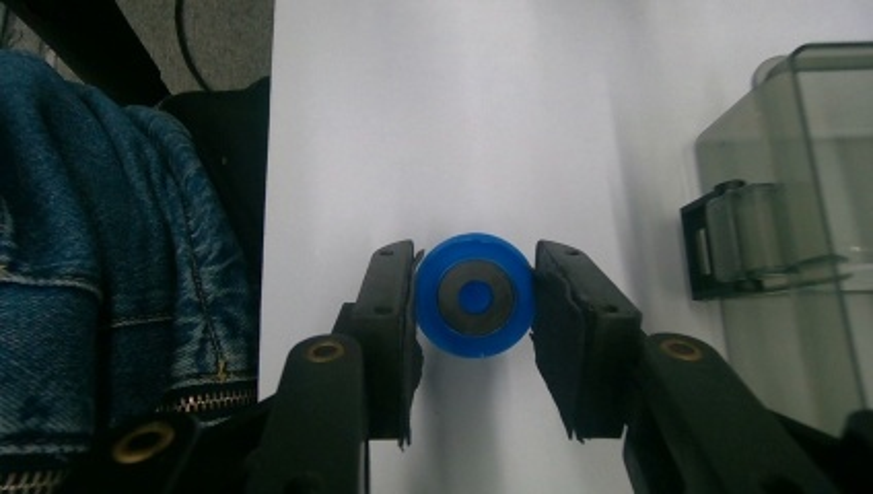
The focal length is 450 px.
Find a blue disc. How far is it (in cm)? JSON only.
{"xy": [474, 278], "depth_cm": 8.9}
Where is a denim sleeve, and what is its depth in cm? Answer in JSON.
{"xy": [128, 309], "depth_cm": 16.6}
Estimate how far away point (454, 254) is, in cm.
8.7
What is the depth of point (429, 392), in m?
0.122
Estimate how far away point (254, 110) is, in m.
0.262
